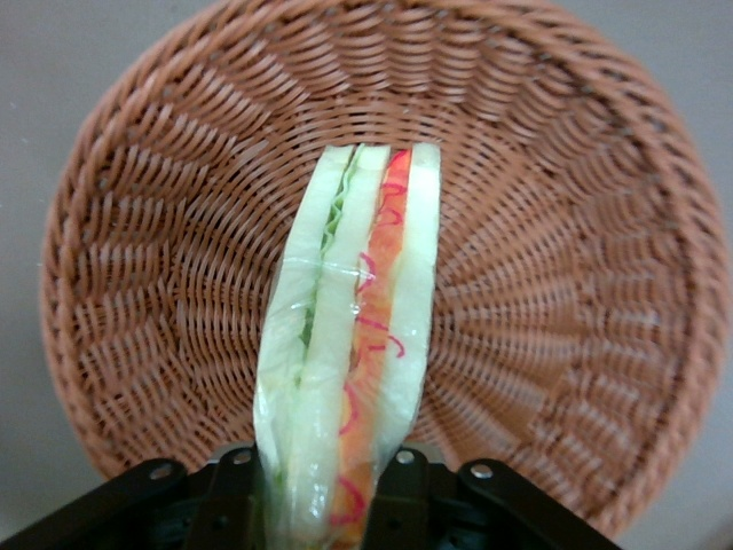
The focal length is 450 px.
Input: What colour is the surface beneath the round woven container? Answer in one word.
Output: Gray
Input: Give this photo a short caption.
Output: Robot gripper holding a sandwich over a basket
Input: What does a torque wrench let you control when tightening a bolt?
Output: It lets you control how much twisting force is applied to the bolt.
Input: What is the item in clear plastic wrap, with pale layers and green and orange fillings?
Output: A wrapped sandwich
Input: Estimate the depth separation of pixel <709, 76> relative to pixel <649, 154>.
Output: around 1.9 inches
